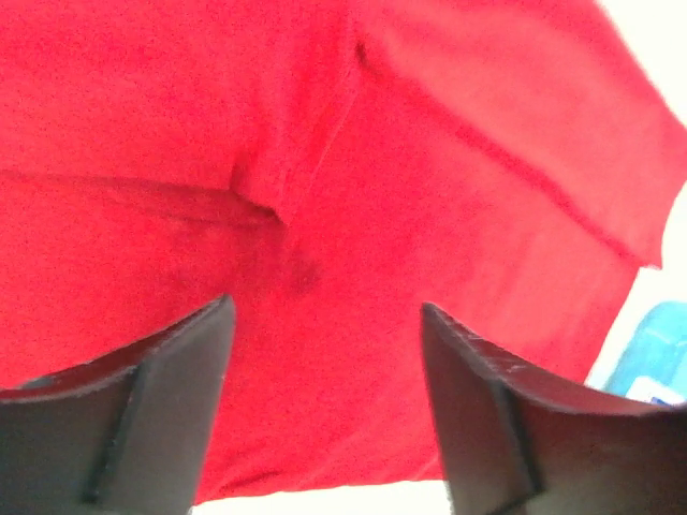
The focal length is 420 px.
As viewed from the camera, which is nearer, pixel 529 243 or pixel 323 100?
pixel 323 100

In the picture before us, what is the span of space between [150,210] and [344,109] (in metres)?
0.10

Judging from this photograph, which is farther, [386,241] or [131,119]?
[386,241]

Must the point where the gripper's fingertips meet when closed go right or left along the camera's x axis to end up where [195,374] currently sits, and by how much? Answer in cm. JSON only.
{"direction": "left", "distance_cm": 3.3}

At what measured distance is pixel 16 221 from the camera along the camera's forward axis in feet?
0.51

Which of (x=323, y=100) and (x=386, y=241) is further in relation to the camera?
(x=386, y=241)

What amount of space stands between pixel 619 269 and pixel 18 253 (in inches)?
18.42

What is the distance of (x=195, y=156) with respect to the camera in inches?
7.13

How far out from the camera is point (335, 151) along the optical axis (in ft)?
0.70

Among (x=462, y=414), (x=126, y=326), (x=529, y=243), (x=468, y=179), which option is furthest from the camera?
(x=529, y=243)

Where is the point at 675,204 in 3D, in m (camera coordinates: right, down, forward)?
(0.344, -0.058, 0.428)

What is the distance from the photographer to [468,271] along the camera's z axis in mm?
295

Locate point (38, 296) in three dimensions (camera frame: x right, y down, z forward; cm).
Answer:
(-12.3, 1.5, 16.8)

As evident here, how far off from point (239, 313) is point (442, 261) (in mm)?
137

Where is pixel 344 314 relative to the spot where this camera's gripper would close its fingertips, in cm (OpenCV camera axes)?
(0.7, 1.5, 10.1)

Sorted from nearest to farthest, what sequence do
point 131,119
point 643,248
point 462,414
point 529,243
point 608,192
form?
point 462,414
point 131,119
point 529,243
point 608,192
point 643,248

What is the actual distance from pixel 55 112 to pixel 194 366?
0.11 m

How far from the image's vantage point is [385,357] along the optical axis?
0.917 ft

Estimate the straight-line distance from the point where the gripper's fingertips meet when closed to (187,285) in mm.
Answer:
82

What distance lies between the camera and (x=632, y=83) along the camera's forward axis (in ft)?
1.07

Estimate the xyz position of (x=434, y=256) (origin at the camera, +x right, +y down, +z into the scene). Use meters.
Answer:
(0.060, -0.002, 0.274)

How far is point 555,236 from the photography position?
0.34 metres

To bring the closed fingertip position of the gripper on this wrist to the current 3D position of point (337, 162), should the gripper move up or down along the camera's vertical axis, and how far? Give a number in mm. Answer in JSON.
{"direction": "up", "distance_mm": 68}

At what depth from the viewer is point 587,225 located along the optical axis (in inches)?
13.97

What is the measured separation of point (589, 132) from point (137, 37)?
31.2 cm

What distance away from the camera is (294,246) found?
0.22 m

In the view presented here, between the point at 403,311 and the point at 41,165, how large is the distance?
0.20 m
